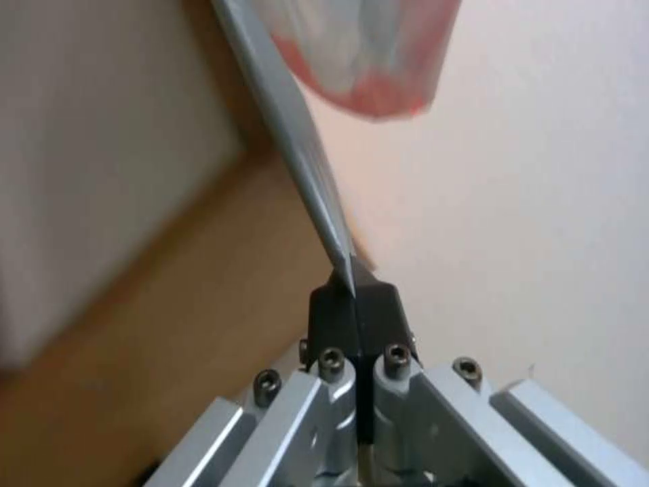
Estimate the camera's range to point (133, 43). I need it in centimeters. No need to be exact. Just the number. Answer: 16
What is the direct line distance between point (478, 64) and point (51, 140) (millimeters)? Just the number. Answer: 458
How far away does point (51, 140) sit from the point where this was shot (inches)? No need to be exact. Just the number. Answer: 6
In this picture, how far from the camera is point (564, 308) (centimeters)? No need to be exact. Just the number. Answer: 37
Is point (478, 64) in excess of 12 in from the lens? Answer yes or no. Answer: yes
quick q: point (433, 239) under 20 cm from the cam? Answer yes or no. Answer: no
